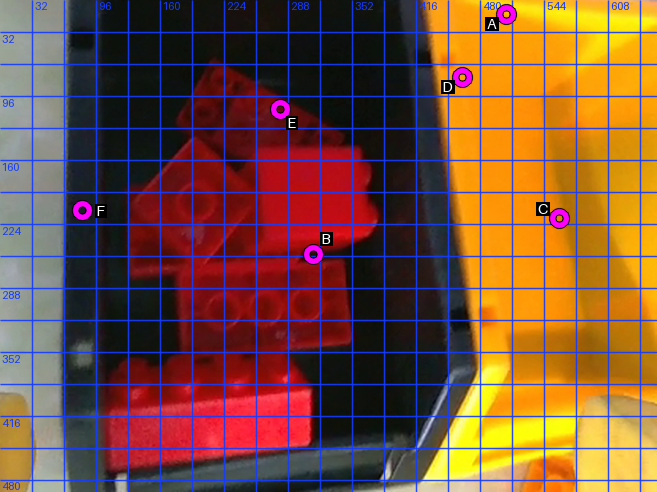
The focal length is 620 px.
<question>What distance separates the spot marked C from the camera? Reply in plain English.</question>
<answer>About 31.4 cm.</answer>
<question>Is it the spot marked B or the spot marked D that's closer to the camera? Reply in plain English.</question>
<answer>It looks like the spot marked D is nearer.</answer>
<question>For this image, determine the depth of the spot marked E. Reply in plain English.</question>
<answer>The depth is 25.0 cm.</answer>
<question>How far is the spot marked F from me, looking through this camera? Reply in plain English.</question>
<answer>About 16.6 cm.</answer>
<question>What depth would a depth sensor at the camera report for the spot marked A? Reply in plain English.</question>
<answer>Estimated at 23.6 cm.</answer>
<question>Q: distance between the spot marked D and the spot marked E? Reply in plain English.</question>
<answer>That's roughly 7.5 cm.</answer>
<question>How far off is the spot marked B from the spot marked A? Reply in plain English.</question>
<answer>12.0 cm or so.</answer>
